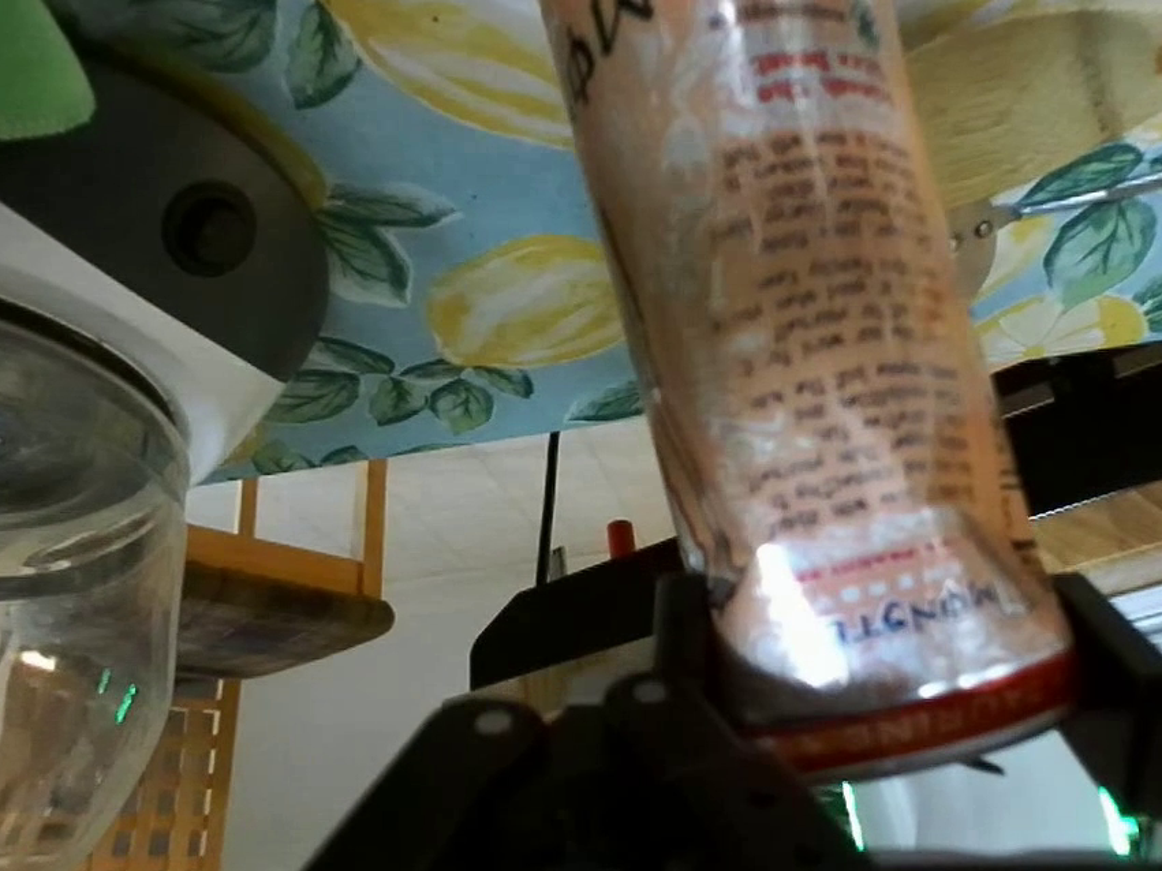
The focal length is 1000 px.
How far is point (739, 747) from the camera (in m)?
0.102
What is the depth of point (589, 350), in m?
0.373
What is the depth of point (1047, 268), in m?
0.350
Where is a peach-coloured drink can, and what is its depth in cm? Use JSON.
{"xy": [849, 509], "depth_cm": 13.7}
